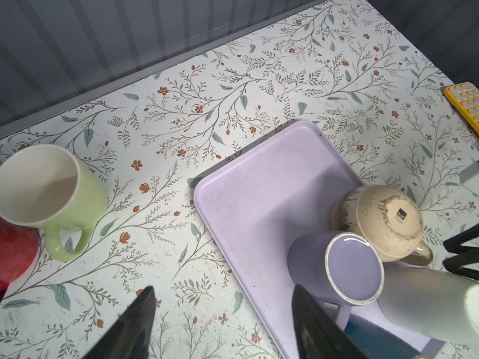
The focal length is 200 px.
Q: Which direction along each gripper axis, and how far, to get the fingertips on the white mug located at [435, 300] in cm? Return JSON. Positive means right and down and forward.
A: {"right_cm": 25.3, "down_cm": 13.9, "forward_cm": 9.1}
